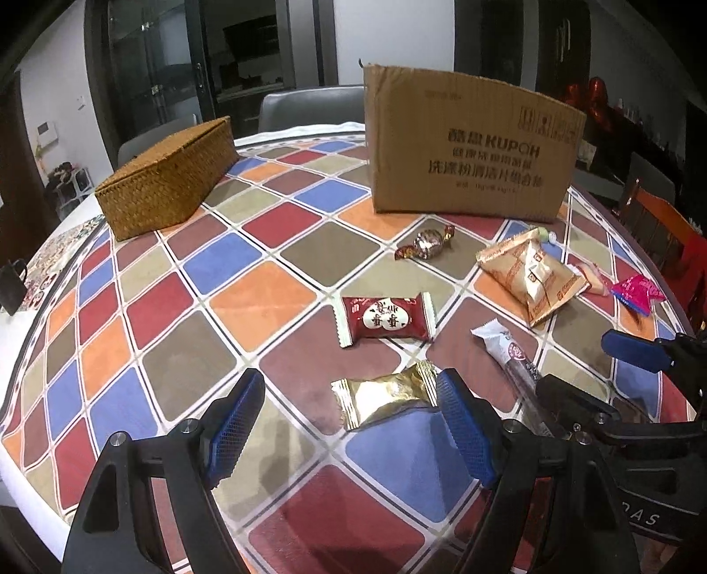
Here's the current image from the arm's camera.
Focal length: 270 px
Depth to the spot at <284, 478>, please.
Roughly 11.5 cm from the viewpoint.
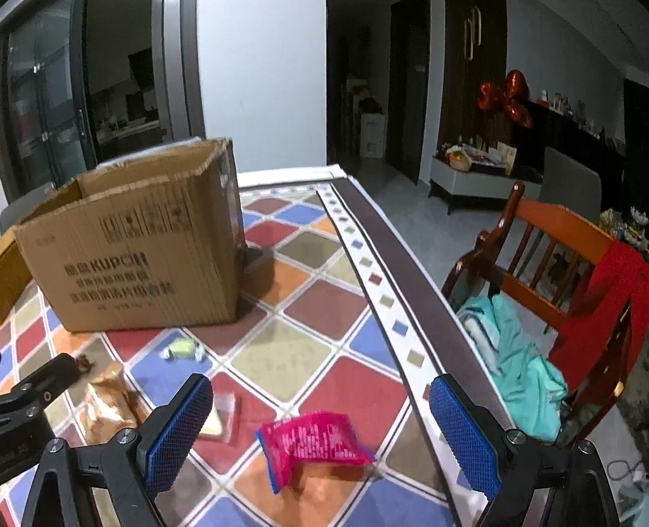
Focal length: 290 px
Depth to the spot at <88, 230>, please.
Roughly 17.4 cm from the viewpoint.
